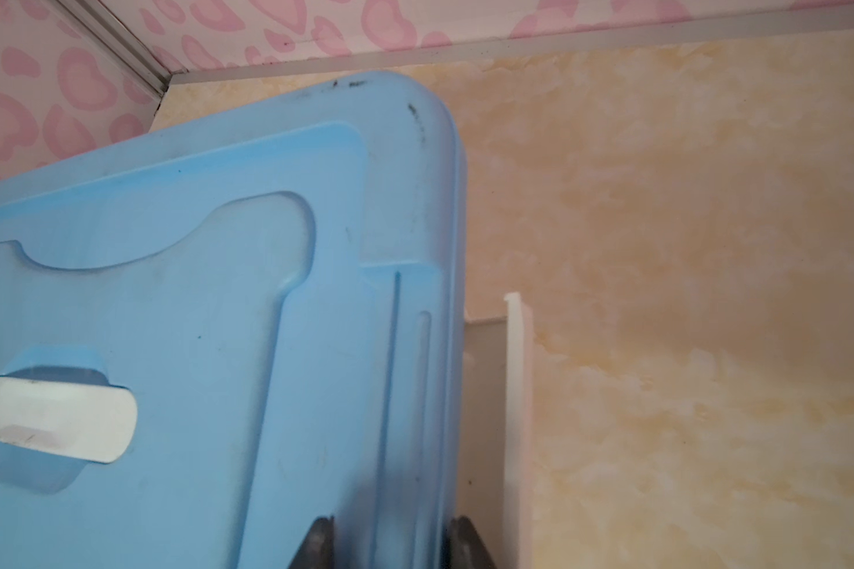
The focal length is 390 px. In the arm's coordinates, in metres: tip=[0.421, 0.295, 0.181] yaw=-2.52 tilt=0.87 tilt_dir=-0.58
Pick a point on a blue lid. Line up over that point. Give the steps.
Blue lid: at (225, 267)
Going straight down, the gripper lands at: (385, 539)
Gap right in the image ≈ -0.063 m
Gap up in the image ≈ 0.079 m
Image right, in the arm's axes = (cos(yaw), sin(yaw)) = (cos(-2.52), sin(-2.52)) = (-0.813, -0.582)
Image up, in the arm's axes = (-sin(yaw), cos(yaw)) = (0.582, -0.813)
Move = gap right × image right + gap up × image up = -0.063 × (-0.813, -0.582) + 0.079 × (0.582, -0.813) = (0.097, -0.028) m
Goal = tip + move = (0.421, 0.295) + (0.097, -0.028) = (0.518, 0.267) m
Length of the move = √(0.097² + (-0.028)²) = 0.101 m
Lined up before moving (within 0.02 m)? 0.101 ≥ 0.02, so no
